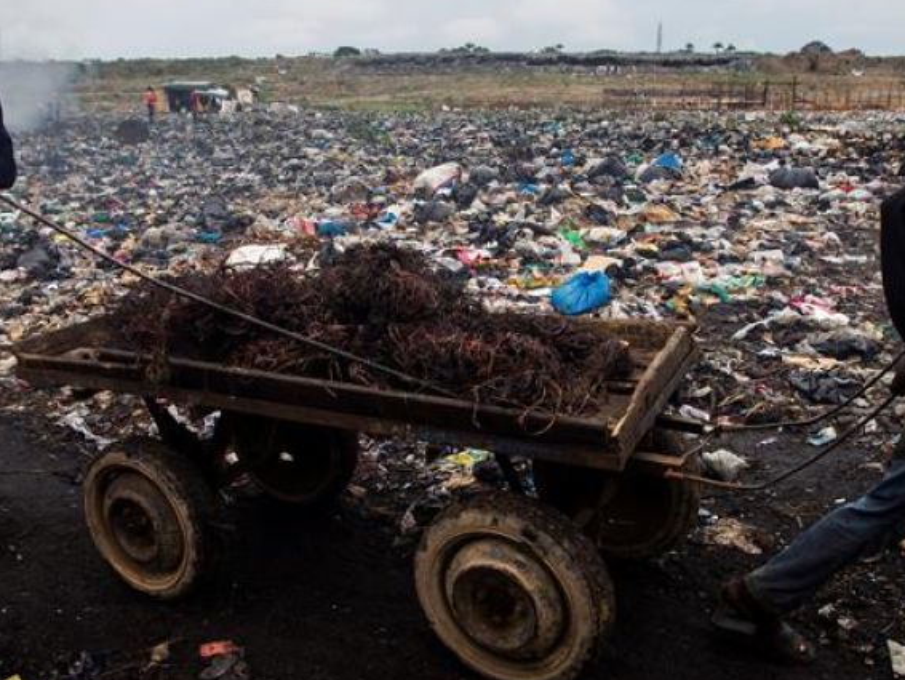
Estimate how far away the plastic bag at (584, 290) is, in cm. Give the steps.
Opposite edges: (550, 293), (612, 293)
Physical size: about 41.1 cm
Apparent size = 612 - 550 = 62 px
Focal length: about 900 px
Depth = focal length * physical size / apparent size = 900 * 41.1 / 62 = 596.6 cm
